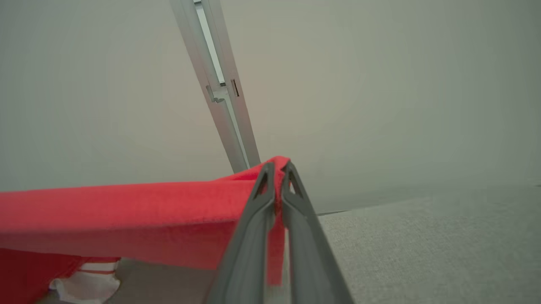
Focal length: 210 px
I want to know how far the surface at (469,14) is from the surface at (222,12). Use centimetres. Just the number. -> 46.8
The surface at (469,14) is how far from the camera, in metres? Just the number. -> 0.377
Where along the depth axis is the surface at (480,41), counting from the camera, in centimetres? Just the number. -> 39.9
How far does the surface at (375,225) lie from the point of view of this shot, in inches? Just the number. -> 10.4
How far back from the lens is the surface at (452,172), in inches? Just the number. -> 21.9
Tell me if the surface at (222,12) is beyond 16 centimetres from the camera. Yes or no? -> yes
